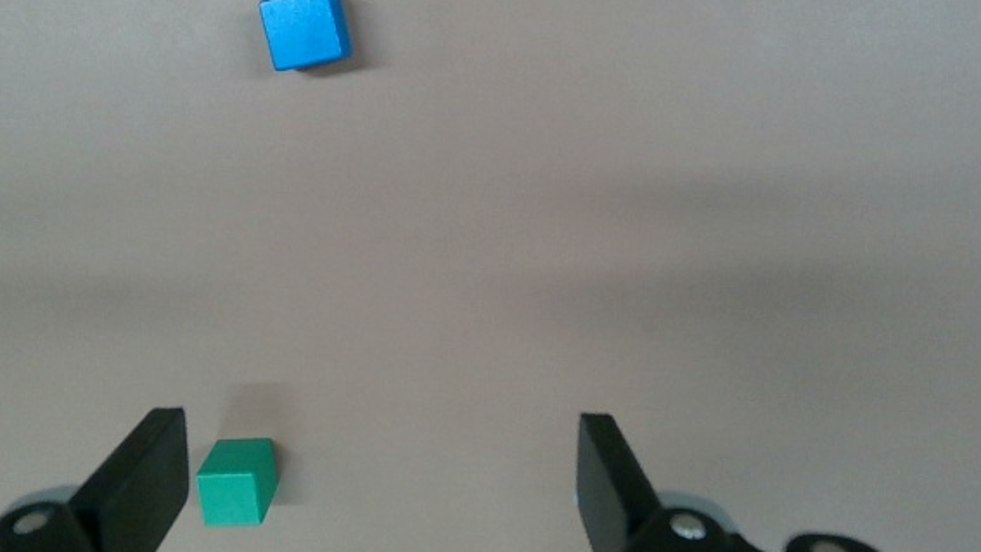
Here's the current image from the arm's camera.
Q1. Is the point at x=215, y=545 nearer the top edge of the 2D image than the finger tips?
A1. Nope.

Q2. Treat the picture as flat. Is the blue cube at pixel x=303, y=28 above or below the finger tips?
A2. In the picture, the blue cube at pixel x=303, y=28 is above the finger tips.

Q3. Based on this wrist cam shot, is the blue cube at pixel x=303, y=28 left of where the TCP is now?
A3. Yep.

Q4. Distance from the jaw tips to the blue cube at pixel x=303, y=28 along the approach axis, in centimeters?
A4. Still 31.4 cm.

